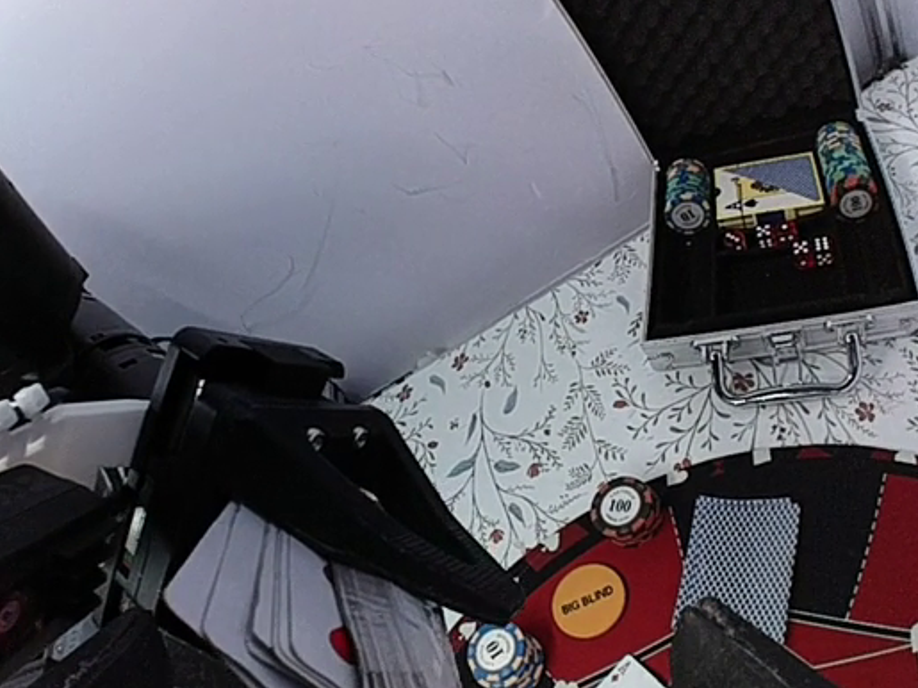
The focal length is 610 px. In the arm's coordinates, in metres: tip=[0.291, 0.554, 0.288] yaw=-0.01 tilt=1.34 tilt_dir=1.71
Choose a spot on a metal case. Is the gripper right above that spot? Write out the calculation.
Metal case: at (785, 339)
Spot straight below the gripper: (451, 658)
Error right in the image ~ 0.127 m
Error up in the image ~ 0.218 m
Image right, in the arm's axes = (cos(yaw), sin(yaw)) = (cos(-0.01), sin(-0.01)) = (1.000, -0.010)
Image up, in the arm's axes = (-sin(yaw), cos(yaw)) = (0.010, 1.000)
Move = error right * image right + error up * image up = 0.127 * (1.000, -0.010) + 0.218 * (0.010, 1.000) = (0.129, 0.217) m
Target = tip + move = (0.291, 0.554) + (0.129, 0.217) = (0.420, 0.771) m
Length of the move = sqrt(0.129**2 + 0.217**2) = 0.252 m
Lined up (within 0.02 m)? 0.252 >= 0.02, so no
